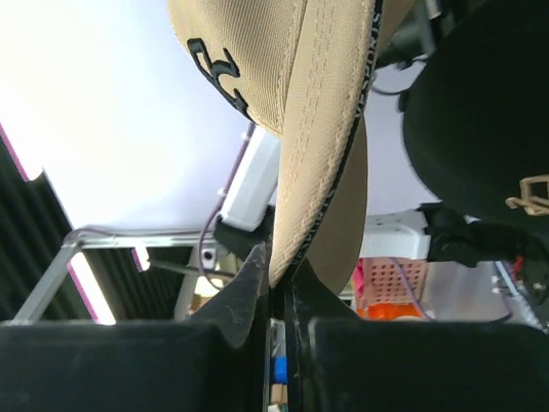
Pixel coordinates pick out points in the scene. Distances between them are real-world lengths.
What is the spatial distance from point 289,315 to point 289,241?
2.2 cm

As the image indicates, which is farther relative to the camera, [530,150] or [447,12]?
[447,12]

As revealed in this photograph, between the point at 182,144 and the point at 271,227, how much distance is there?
1.266ft

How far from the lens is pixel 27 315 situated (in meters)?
0.843

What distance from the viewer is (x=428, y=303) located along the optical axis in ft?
3.373

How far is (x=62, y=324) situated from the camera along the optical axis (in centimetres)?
3.5

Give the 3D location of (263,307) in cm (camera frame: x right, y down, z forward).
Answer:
(-0.2, 2.2, 8.7)

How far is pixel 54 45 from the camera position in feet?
2.445

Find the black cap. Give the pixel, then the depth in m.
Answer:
[505,105], 0.226 m

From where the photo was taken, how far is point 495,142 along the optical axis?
233 millimetres

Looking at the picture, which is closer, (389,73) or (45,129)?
(389,73)

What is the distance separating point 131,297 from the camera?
149.84 inches

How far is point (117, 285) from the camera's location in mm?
3556

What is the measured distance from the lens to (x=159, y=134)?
2.822 feet

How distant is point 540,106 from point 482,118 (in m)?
0.030

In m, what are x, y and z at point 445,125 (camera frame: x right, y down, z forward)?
(0.109, -0.051, 0.252)

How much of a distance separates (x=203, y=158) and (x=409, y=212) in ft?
1.571

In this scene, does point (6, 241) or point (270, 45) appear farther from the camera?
point (6, 241)
